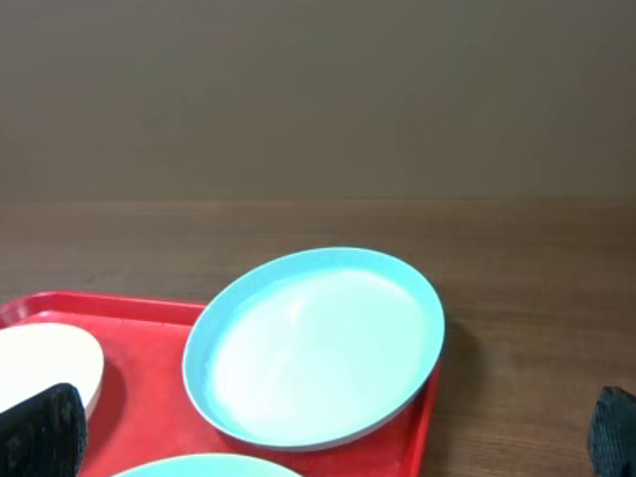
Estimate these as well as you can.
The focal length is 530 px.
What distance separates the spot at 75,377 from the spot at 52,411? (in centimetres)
35.6 centimetres
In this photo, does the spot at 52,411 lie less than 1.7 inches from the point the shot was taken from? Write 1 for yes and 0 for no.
0
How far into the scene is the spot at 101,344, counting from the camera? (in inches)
17.8 inches
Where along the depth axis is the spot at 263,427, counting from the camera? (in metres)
0.337 metres
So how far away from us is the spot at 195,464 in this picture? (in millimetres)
302 millimetres
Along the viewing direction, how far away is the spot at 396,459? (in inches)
12.2 inches
